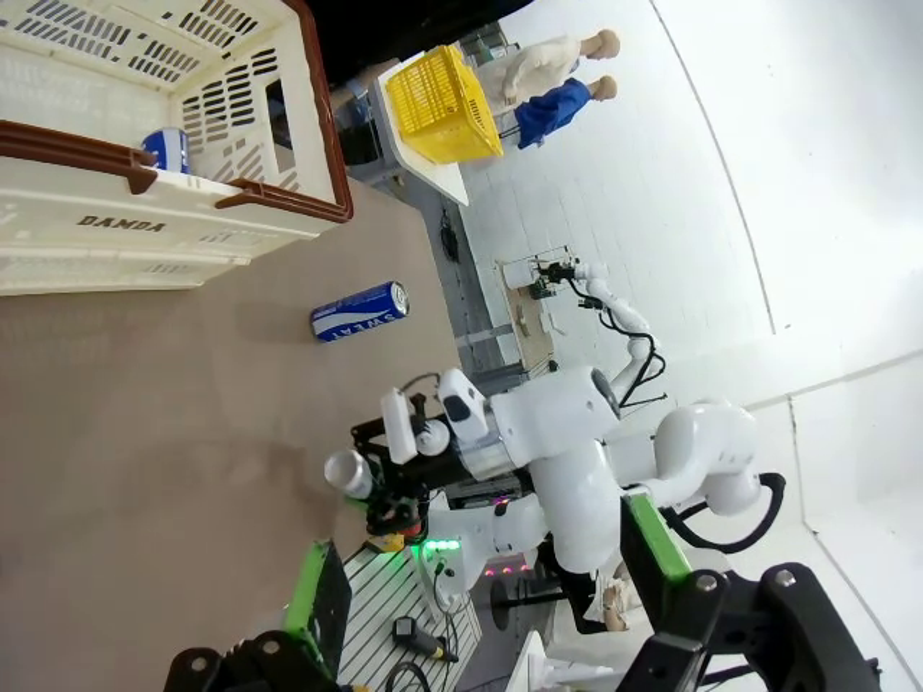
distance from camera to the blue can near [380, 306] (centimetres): 69.1
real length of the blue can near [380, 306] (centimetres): 13.8
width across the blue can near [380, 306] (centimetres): 5.1
